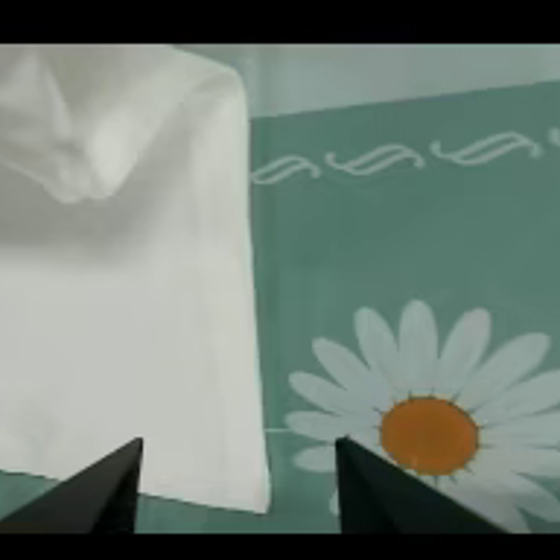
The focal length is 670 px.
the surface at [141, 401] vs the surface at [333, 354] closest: The surface at [333, 354]
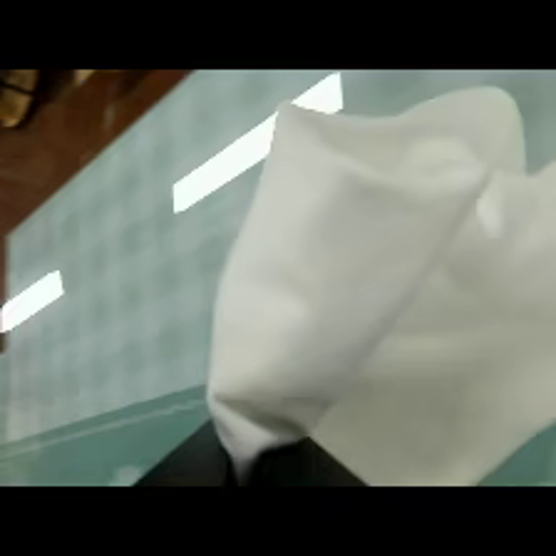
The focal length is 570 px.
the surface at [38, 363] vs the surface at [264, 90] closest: The surface at [264, 90]
